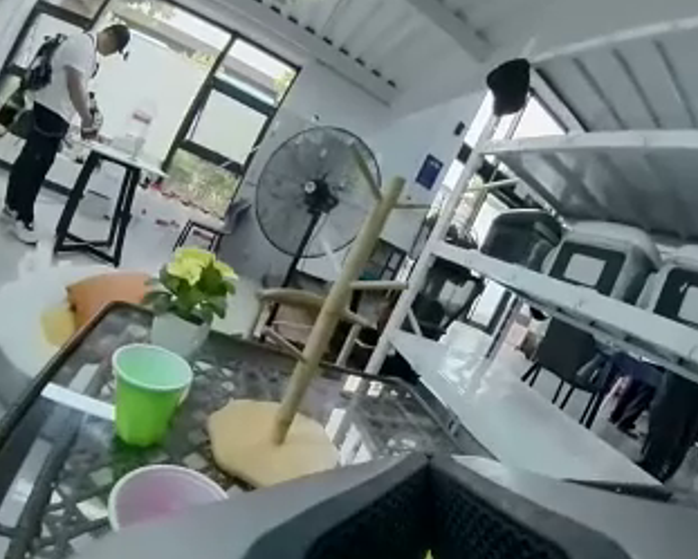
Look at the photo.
At which pixel can you see the pink cup, and how far away, in centimeters?
Answer:
(162,495), 19.5cm
Find the green cup and give the pixel.
Answer:
(149,396)
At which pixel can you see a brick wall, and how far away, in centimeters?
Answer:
not found
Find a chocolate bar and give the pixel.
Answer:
no chocolate bar in view
